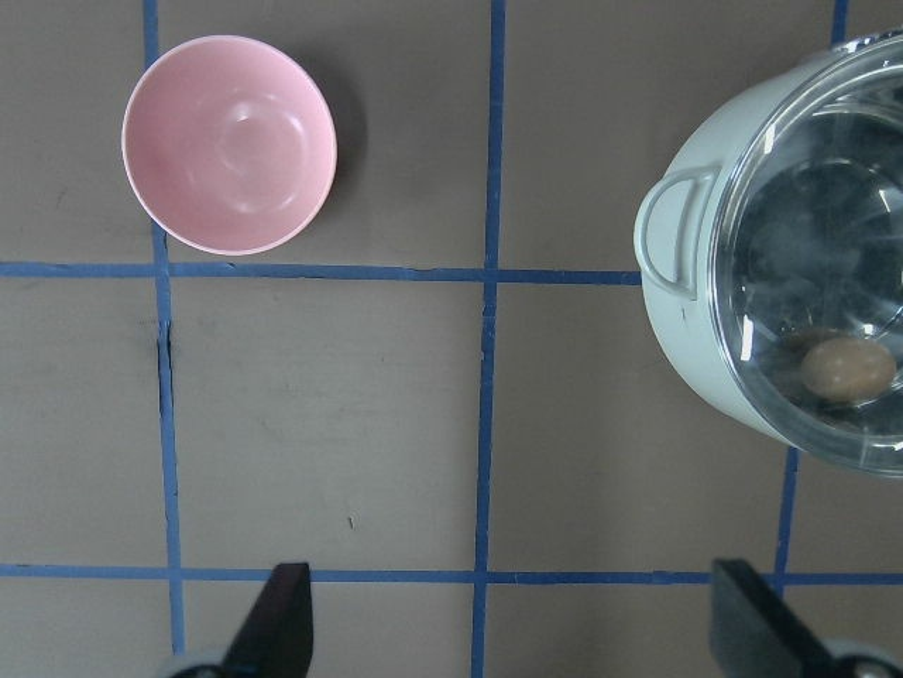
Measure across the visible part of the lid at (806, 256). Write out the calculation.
Physical size ≈ 19.8 cm
Edges: (806, 84), (806, 449)
Apparent size = 449 - 84 = 365 px
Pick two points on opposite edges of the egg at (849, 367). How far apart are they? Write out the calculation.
Physical size ≈ 4.3 cm
Edges: (849, 338), (849, 401)
Apparent size = 401 - 338 = 63 px
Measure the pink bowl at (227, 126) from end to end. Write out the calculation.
Physical size ≈ 13.3 cm
Edges: (155, 219), (303, 71)
Apparent size = √((303 - 155)² + (219 - 71)²) = 209 px
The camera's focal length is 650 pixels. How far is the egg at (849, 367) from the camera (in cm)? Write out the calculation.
Depth = focal length × physical size / apparent size = 650 × 4.3 / 63 = 44.4 cm
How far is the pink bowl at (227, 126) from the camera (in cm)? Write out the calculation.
Depth = focal length × physical size / apparent size = 650 × 13.3 / 209 = 41.4 cm
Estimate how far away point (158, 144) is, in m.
0.432
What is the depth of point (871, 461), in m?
0.376
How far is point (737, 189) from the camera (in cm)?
34.4
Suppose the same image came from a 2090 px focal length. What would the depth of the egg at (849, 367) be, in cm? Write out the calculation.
Depth = focal length × physical size / apparent size = 2090 × 4.3 / 63 = 142.7 cm
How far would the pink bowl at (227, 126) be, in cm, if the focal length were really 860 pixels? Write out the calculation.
Depth = focal length × physical size / apparent size = 860 × 13.3 / 209 = 54.7 cm
